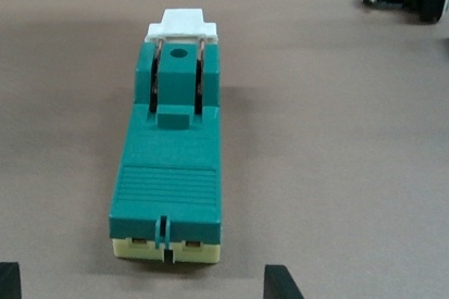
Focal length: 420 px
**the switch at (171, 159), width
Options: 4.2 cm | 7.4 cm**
4.2 cm

